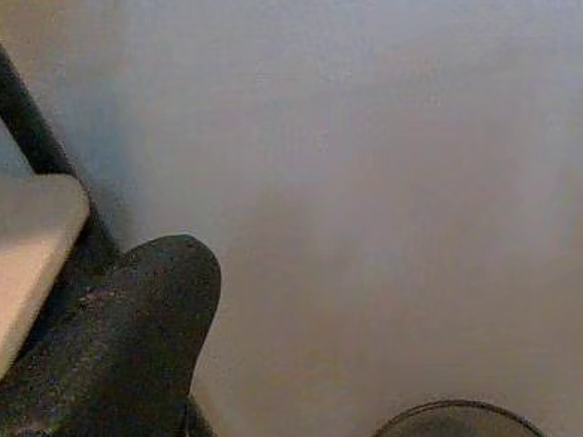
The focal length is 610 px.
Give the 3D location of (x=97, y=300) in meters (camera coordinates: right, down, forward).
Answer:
(-0.024, 0.010, 0.079)

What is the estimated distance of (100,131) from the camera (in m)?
0.534

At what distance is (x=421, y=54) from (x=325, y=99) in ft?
0.283

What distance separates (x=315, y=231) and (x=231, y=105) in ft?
0.502

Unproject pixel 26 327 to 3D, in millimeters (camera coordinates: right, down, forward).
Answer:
(-162, 67, 392)

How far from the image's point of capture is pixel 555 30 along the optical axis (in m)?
0.461

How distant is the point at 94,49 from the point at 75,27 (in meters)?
0.021

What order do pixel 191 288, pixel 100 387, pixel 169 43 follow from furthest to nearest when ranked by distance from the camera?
pixel 169 43 → pixel 191 288 → pixel 100 387

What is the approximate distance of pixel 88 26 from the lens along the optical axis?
478 mm

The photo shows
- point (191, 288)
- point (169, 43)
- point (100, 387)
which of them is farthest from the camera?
point (169, 43)

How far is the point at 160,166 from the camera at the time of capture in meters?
0.554

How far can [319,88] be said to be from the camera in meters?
0.504

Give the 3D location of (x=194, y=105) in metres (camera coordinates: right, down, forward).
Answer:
(-0.079, -0.094, 0.518)

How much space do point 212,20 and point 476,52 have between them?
0.684 ft

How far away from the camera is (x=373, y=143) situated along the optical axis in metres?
0.534

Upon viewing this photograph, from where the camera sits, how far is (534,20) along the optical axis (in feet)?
1.501

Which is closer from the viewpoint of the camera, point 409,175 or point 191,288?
point 191,288

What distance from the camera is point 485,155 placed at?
1.751 ft

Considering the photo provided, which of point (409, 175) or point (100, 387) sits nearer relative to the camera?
point (100, 387)

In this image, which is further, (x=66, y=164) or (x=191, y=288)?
(x=66, y=164)

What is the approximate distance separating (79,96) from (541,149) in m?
0.397

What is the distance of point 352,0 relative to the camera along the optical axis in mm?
458
